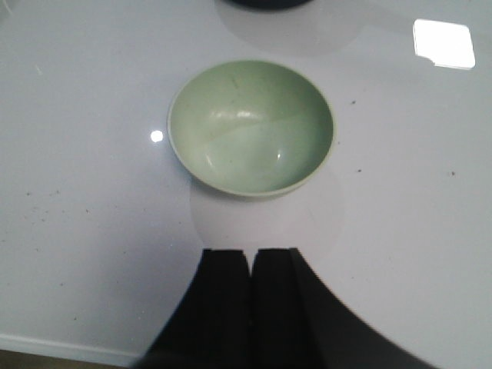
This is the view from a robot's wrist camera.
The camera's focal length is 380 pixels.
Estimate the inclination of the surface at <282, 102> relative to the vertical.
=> 19 deg
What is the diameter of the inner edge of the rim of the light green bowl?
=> 126 millimetres
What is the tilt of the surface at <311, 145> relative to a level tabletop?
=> 68 deg
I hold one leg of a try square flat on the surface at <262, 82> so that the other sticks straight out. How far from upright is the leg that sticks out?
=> 71 deg
